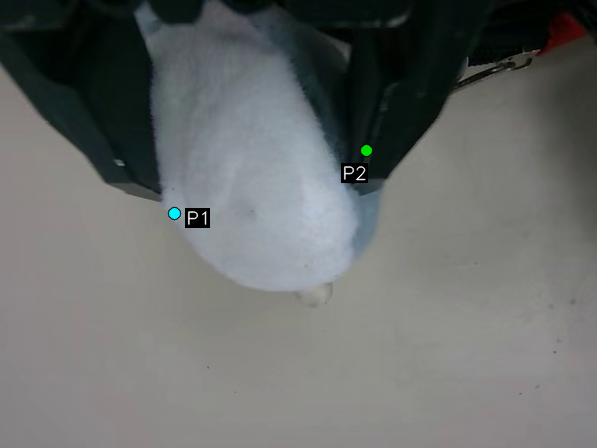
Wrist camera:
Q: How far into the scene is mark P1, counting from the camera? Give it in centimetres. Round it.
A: 9 centimeters.
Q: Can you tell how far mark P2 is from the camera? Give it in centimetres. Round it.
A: 7 centimeters.
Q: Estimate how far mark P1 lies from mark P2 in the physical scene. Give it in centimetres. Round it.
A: 5 centimeters.
